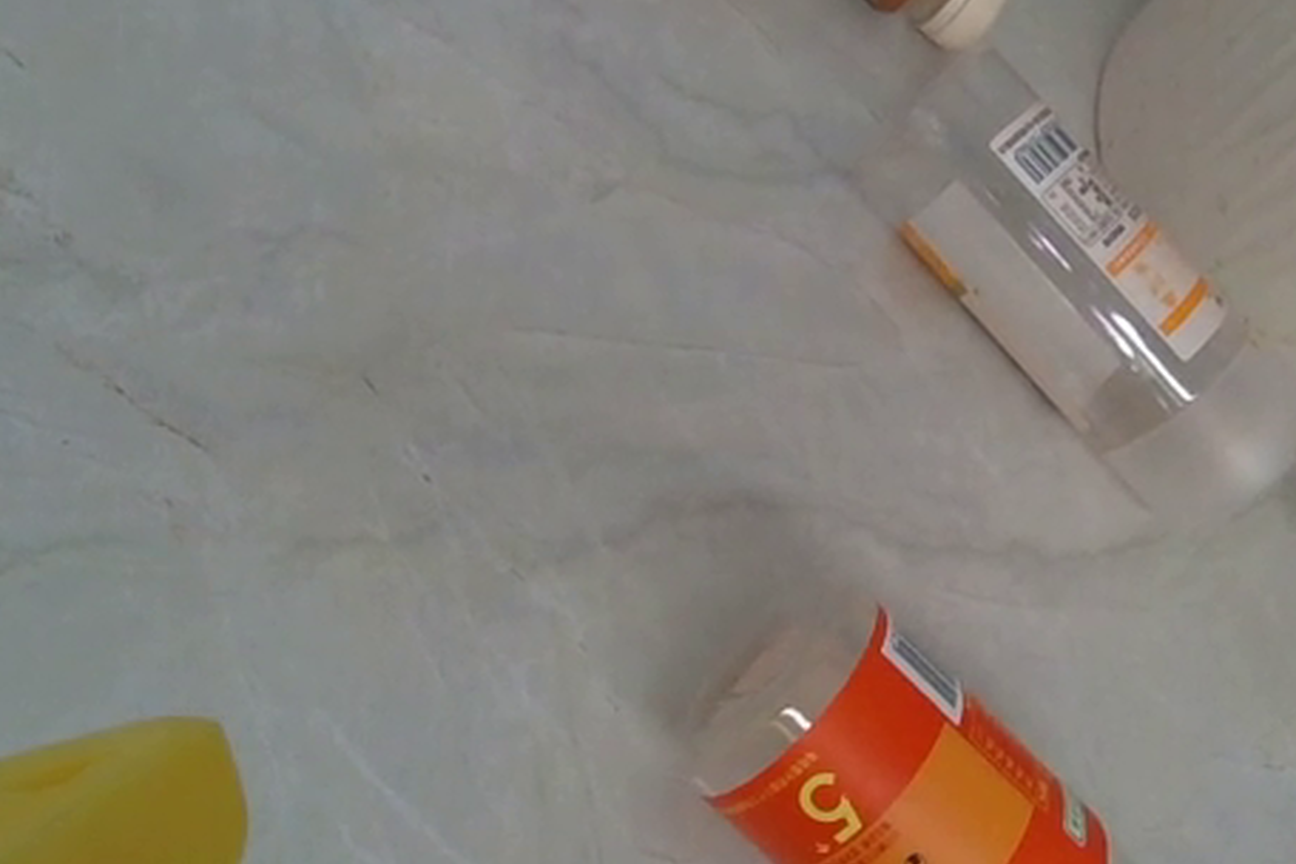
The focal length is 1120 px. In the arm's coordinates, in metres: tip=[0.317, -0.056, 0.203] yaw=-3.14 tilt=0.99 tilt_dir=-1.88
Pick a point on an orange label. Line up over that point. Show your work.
Orange label: pixel (908, 814)
Going straight down, the gripper lands at: (440, 860)
Offset right in the image ≈ 0.082 m
Offset up in the image ≈ 0.008 m
Image right, in the arm's axes = (cos(yaw), sin(yaw)) = (cos(-3.14), sin(-3.14)) = (-1.000, -0.002)
Image up, in the arm's axes = (-sin(yaw), cos(yaw)) = (0.002, -1.000)
Move = offset right · image right + offset up · image up = 0.082 · (-1.000, -0.002) + 0.008 · (0.002, -1.000) = (-0.082, -0.008) m
New position = tip + move = (0.317, -0.056) + (-0.082, -0.008) = (0.235, -0.064) m
Distance to move = √((-0.082)² + (-0.008)²) = 0.082 m
Lined up already (within 0.02 m)? 0.082 ≥ 0.02, so no
